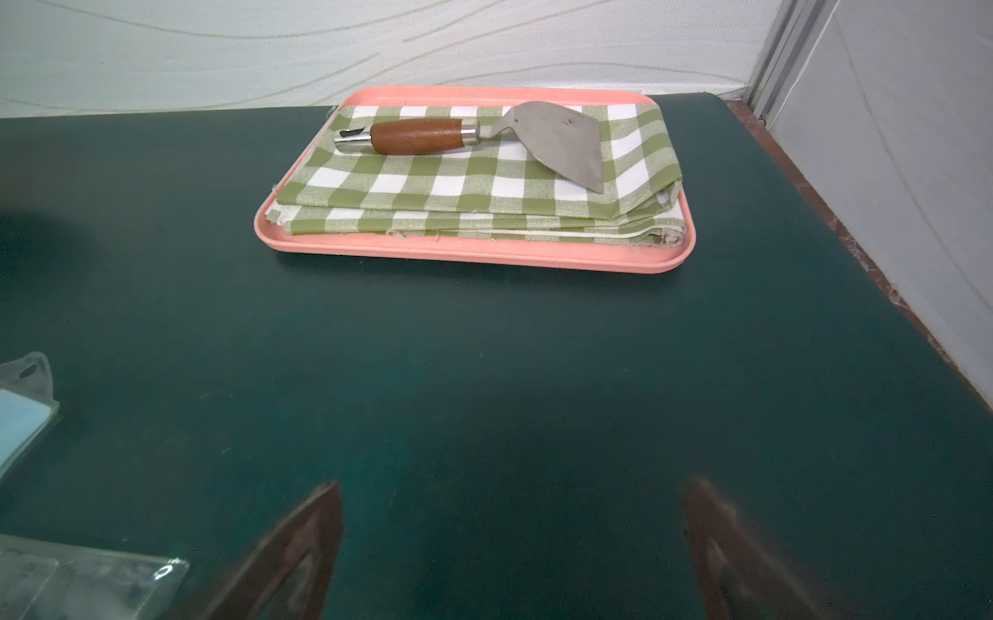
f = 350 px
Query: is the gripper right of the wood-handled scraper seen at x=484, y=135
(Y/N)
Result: Y
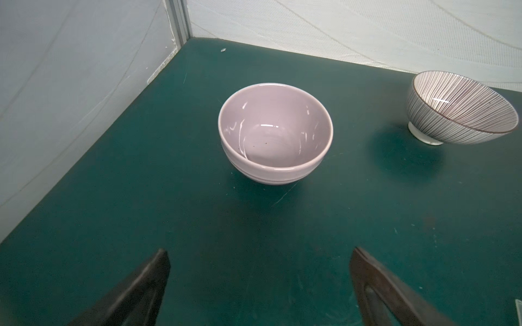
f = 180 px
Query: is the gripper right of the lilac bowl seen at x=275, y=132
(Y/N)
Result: N
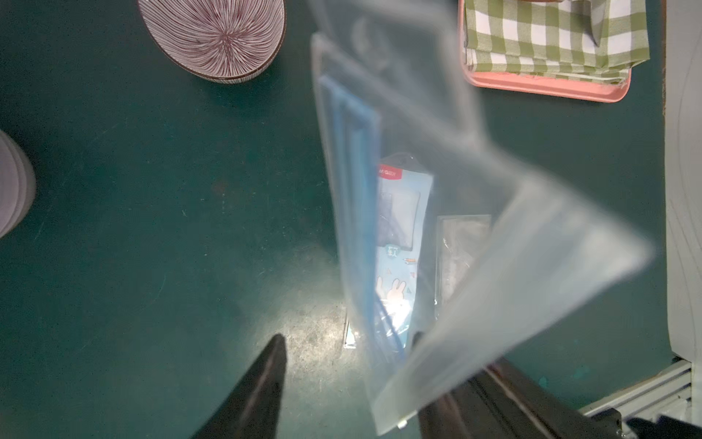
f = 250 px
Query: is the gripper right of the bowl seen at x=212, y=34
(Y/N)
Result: Y
